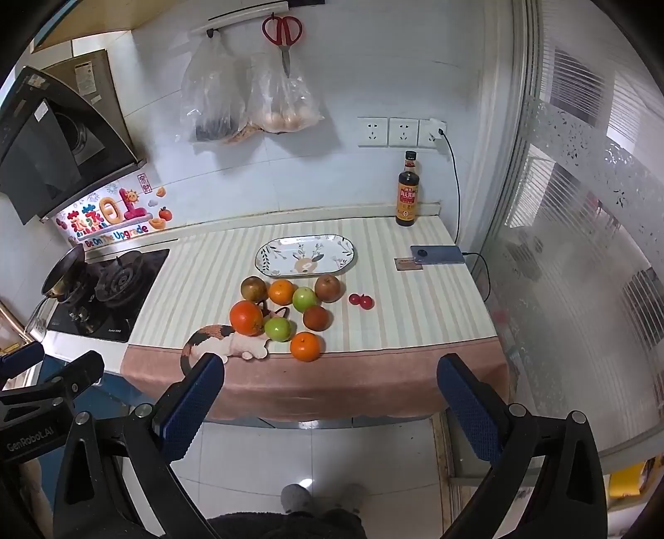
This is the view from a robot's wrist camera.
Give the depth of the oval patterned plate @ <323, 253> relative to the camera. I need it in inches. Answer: roughly 28.5 inches
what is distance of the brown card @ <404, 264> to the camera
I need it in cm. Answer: roughly 68.6 centimeters
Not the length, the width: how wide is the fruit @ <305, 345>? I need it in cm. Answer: roughly 6.2 centimeters
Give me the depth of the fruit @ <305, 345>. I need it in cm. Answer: roughly 50.0 centimeters
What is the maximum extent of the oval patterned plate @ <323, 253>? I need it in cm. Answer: roughly 27.8 centimeters
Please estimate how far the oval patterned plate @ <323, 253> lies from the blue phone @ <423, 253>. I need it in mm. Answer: roughly 284 millimeters
